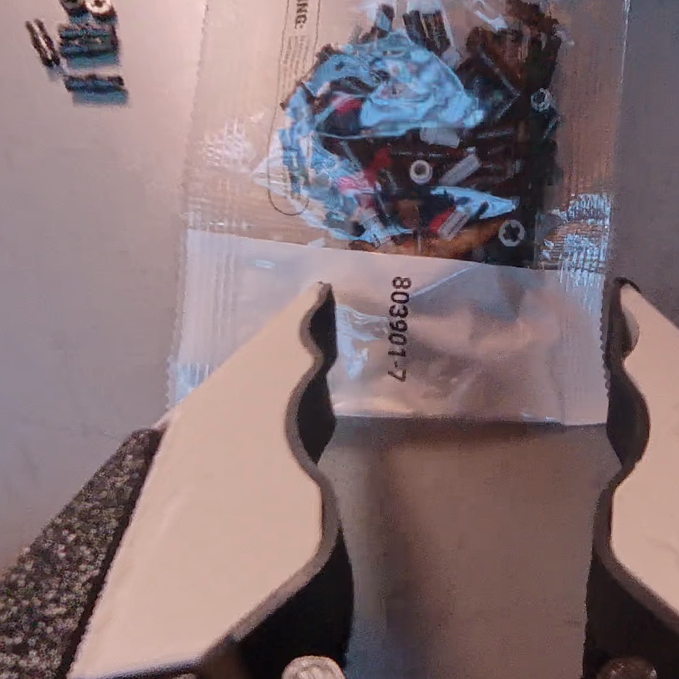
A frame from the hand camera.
1. is the surface at <471, 402> closer than 20 in to the camera
(yes/no)
yes
2. How far away does the surface at <390, 146> sit from the point where this was shot? Use inches.
6.8 in
3. how much further is the surface at <206, 120> than the surface at <641, 619> from the cam
Use inches.
5.8 in
4. depth from camera for the surface at <454, 360>
Use inches.
6.6 in
5. How much distance lies between the surface at <206, 120> and the surface at <454, 360>, point to point? Use inches.
4.4 in
6. Tell me how far into the scene the surface at <486, 616> sits, measured from the camera. Use inches.
5.9 in
